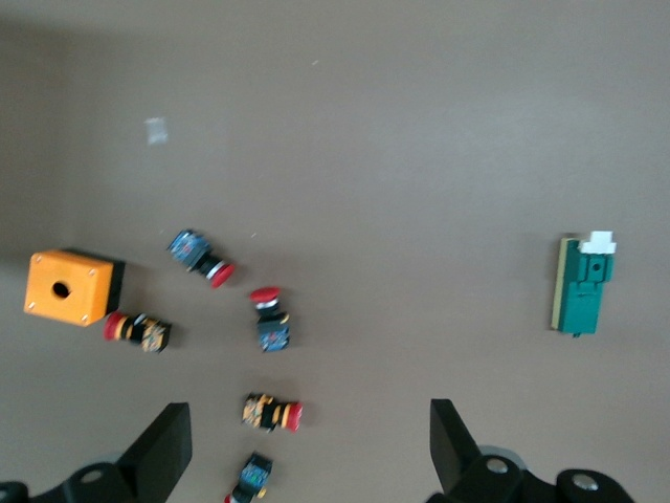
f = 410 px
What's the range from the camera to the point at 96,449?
0.57 m.
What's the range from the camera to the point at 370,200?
0.51 m.
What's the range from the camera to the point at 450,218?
0.51 m.
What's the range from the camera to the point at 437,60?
0.48 m.
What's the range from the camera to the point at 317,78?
0.49 m.
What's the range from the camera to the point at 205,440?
0.57 m.
